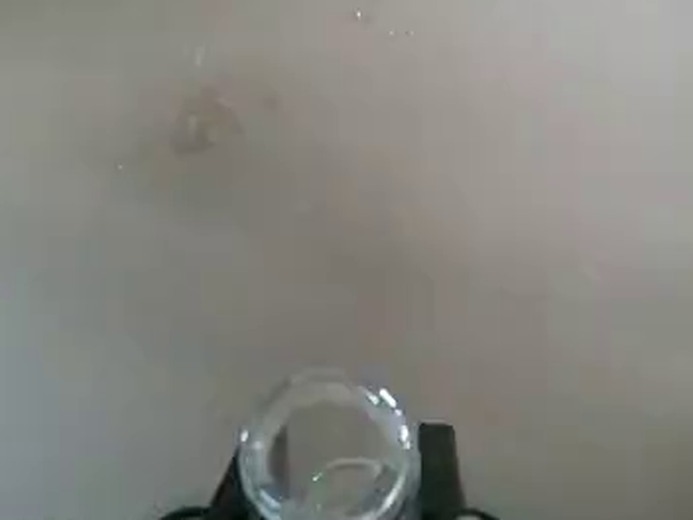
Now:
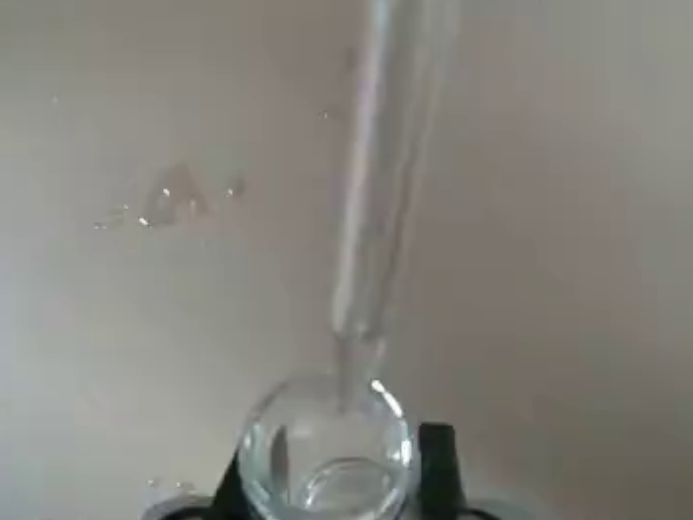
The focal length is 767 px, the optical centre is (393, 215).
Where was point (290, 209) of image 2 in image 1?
[332, 115]
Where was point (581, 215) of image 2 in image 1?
[617, 77]
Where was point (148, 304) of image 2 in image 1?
[194, 234]
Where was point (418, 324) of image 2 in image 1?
[481, 205]
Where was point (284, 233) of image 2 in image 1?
[329, 139]
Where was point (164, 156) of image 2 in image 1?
[189, 83]
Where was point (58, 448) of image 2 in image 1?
[113, 406]
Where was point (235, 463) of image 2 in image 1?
on the gripper
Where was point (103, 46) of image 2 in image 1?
out of view
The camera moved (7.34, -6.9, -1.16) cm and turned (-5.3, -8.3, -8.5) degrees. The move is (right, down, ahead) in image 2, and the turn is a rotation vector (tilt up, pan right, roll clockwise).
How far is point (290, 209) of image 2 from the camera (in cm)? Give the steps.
Same point in image 1: (332, 115)
Lens distortion: small
With the camera's turn undone = (332, 115) rotated by (5.3, 8.3, 8.5) degrees = (464, 42)
Shift in x = 464 - 290 = 174 px
Pixels from centre = 464 - 393 = 71 px
Depth = (focal length * move right - pixels from centre * move ahead) / shift = (767 * 7.34 - 71 * (-1.16)) / 174 = (5629.78 - (-82.36)) / 174 = 5712.14 / 174 = 32.8 cm
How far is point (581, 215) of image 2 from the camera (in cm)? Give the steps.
Same point in image 1: (617, 77)
Lens distortion: small
With the camera's turn undone = (617, 77) rotated by (5.3, 8.3, 8.5) degrees = (775, 39)
Shift in x = 775 - 581 = 194 px
Pixels from centre = 775 - 393 = 382 px
Depth = (focal length * move right - pixels from centre * move ahead) / shift = (767 * 7.34 - 382 * (-1.16)) / 194 = (5629.78 - (-443.12)) / 194 = 6072.9 / 194 = 31.3 cm
